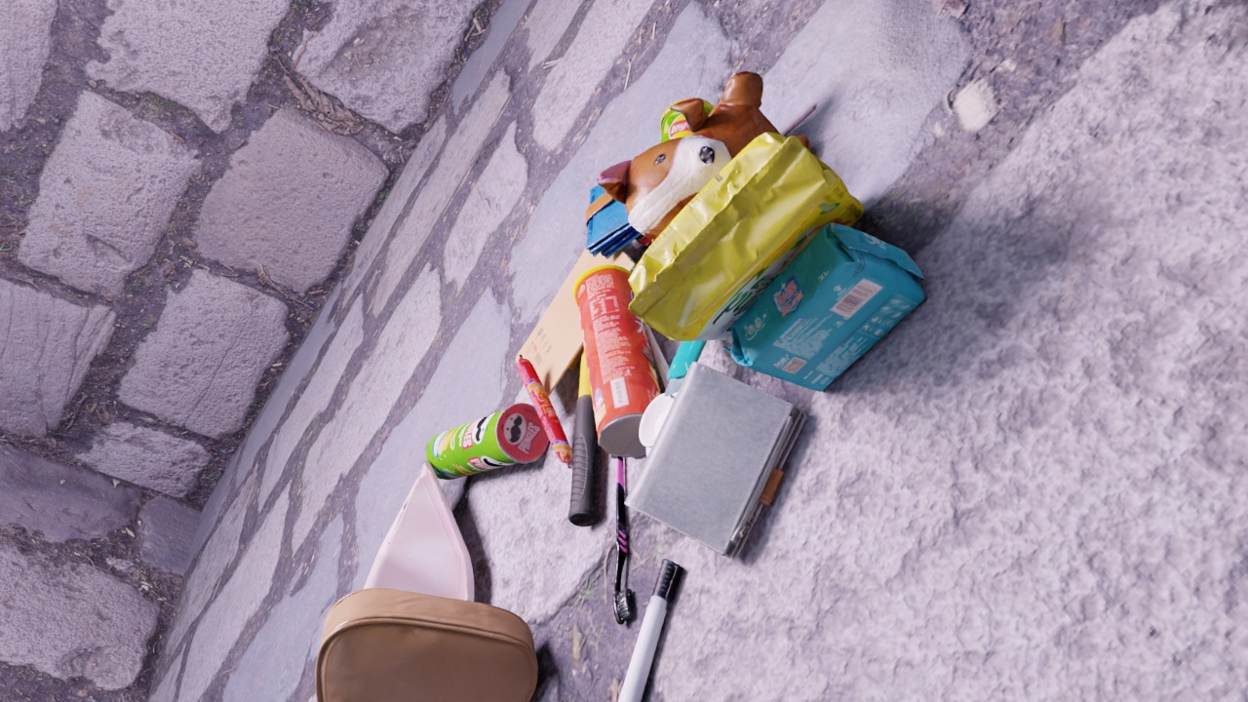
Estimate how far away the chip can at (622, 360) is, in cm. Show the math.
Edges: (604, 265), (637, 458)
Real size across the line of sight ≈ 20.0 cm
Size in the image = √((637 - 604)² + (458 - 265)²) = 196 px
Focal length ≈ 890 px
Depth = focal length · real size / size in the image = 890 · 20.0 / 196 = 90.8 cm
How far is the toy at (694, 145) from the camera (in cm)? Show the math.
Edges: (587, 221), (757, 74)
Real size across the line of sight ≈ 21.3 cm
Size in the image = √((757 - 587)² + (221 - 74)²) = 225 px
Depth = focal length · real size / size in the image = 890 · 21.3 / 225 = 84.3 cm
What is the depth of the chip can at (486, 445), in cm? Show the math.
Edges: (431, 467), (542, 424)
Real size across the line of sight ≈ 15.2 cm
Size in the image = √((542 - 431)² + (467 - 424)²) = 119 px
Depth = focal length · real size / size in the image = 890 · 15.2 / 119 = 113.7 cm
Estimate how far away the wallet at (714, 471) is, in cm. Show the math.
Edges: (750, 385), (680, 532)
Real size across the line of sight ≈ 13.0 cm
Size in the image = √((750 - 680)² + (532 - 385)²) = 163 px
Depth = focal length · real size / size in the image = 890 · 13.0 / 163 = 71.0 cm
